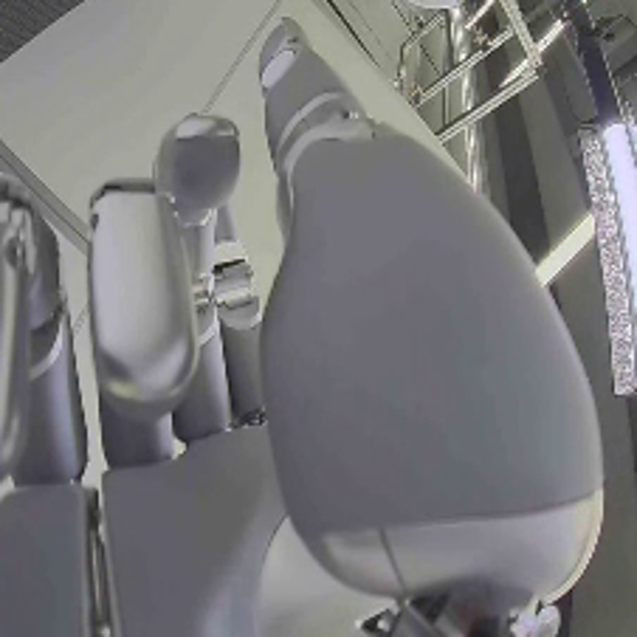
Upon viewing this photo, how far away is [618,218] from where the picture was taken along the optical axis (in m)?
0.526

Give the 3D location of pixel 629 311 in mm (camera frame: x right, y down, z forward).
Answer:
(495, 22, 506)

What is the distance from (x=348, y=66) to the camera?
3.936ft

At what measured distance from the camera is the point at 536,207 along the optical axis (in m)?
2.609

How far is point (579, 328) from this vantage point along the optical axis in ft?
7.045

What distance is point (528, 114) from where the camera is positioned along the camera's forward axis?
2.738 metres

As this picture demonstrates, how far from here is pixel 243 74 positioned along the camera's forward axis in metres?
1.221

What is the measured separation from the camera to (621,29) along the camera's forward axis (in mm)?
2357

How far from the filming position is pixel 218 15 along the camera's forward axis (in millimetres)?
1038

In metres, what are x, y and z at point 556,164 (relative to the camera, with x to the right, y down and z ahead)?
(1.847, -0.839, 2.515)

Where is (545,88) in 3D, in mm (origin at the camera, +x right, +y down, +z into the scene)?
(1932, -1411, 2611)

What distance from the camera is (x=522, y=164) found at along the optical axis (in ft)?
8.993
